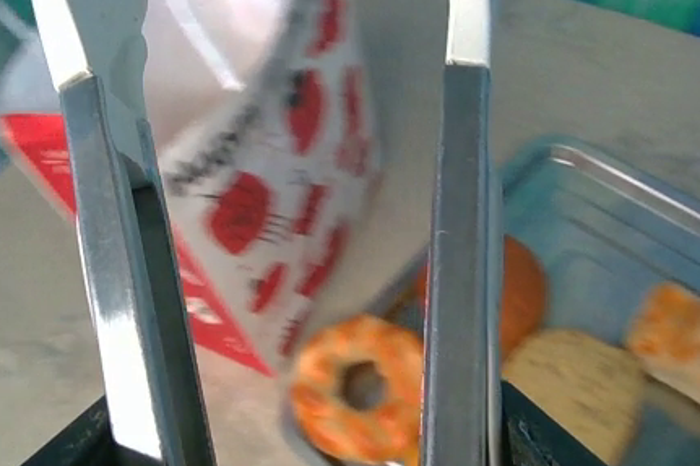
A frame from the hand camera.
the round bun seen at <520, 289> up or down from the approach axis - Down
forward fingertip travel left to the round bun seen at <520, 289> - 29.9 cm
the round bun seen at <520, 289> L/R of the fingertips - Right
